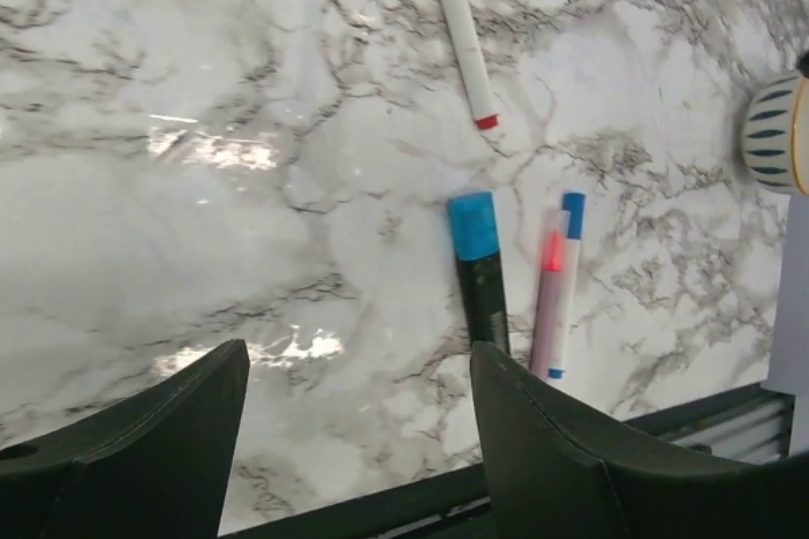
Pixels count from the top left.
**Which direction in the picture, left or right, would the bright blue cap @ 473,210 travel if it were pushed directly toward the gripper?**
left

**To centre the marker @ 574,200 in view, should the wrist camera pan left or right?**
right

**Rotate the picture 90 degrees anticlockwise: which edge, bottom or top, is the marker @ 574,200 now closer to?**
top

